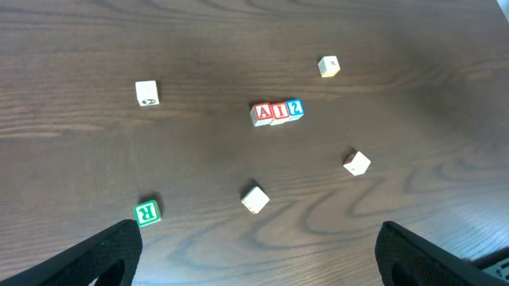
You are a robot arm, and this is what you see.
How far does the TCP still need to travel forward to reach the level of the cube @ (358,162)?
roughly 0.335m
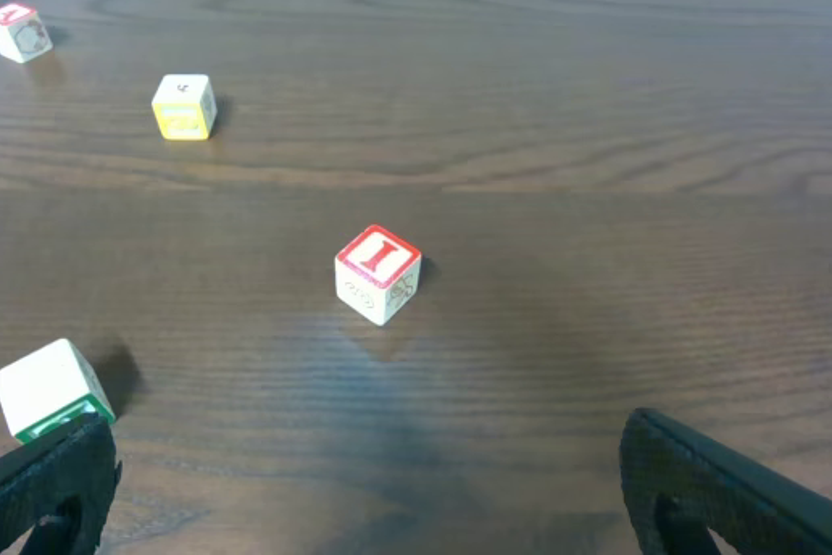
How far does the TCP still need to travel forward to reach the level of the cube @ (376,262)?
roughly 0.147m
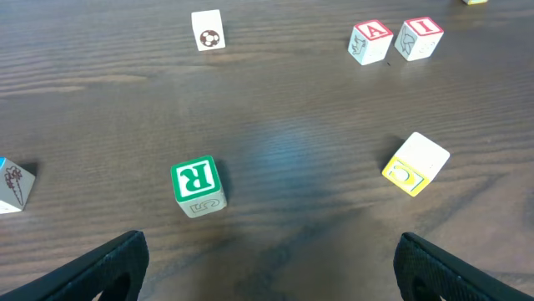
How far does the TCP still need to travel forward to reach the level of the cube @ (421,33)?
roughly 0.226m
